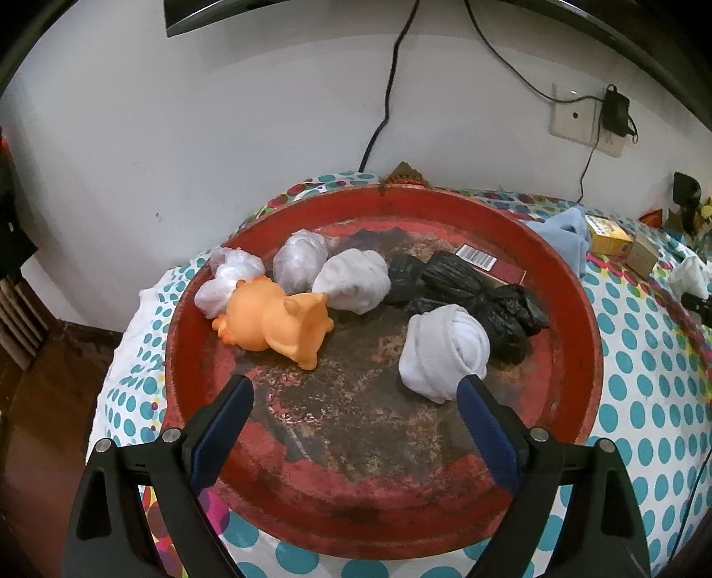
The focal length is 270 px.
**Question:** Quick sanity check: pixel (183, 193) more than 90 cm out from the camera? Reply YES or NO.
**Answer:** NO

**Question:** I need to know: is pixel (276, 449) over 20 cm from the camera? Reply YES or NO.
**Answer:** NO

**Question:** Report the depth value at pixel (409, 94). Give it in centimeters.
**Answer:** 28.4 cm

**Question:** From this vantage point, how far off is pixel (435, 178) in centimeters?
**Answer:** 37.2 cm

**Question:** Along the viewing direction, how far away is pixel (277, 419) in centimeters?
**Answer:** 15.9 cm

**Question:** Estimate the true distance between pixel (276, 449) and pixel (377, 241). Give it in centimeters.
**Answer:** 21.5 cm

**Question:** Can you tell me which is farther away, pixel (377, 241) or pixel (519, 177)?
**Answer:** Pixel (519, 177)

